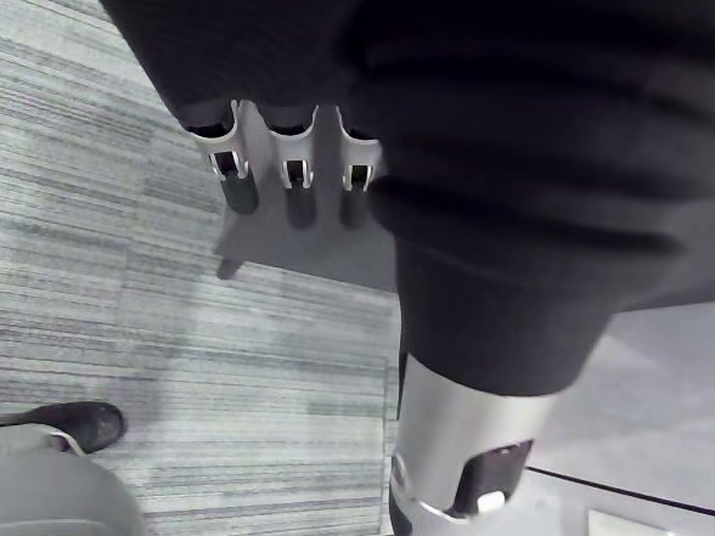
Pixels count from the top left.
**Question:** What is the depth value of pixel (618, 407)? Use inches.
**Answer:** 18.5 in

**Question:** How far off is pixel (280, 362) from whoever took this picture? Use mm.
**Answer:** 654 mm

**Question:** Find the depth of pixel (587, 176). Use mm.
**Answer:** 49 mm

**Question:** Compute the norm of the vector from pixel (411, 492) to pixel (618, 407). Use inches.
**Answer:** 20.4 in

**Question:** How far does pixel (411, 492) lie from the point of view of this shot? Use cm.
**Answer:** 9.2 cm

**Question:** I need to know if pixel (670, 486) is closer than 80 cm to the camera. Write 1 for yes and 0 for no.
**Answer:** 1

